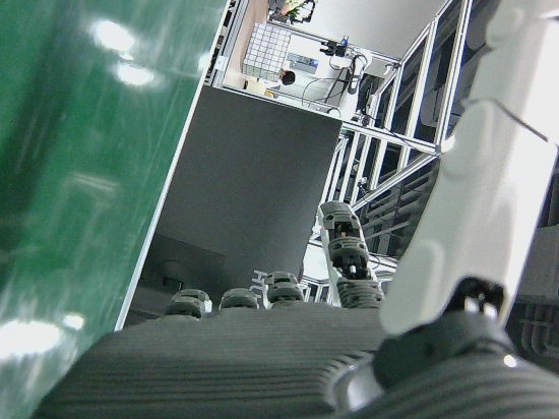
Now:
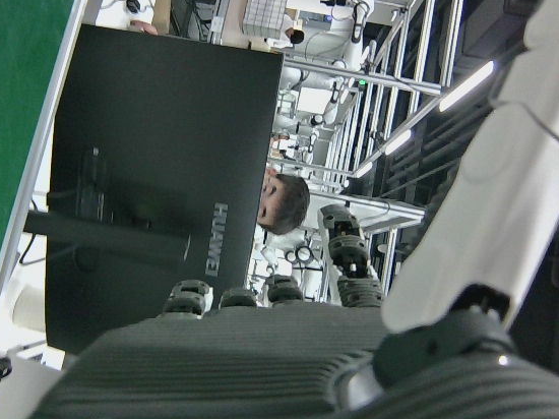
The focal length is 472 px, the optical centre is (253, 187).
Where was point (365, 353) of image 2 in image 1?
on the gripper
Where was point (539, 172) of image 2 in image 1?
moved
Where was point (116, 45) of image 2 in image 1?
hidden
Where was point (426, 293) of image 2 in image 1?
on the gripper
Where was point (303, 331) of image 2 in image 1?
on the gripper
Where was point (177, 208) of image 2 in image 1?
hidden
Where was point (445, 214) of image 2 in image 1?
on the gripper
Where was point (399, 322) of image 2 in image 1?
on the gripper
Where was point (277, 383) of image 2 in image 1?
on the gripper
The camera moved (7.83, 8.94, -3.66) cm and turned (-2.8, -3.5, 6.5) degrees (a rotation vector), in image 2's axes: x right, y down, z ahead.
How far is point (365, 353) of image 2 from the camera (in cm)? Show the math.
Same point in image 1: it moves with the camera, so can't triangulate
Depth by eye ≈ 8.5 cm
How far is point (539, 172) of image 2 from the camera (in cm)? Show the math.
Same point in image 1: it moved, so can't triangulate
Depth by eye ≈ 6.9 cm
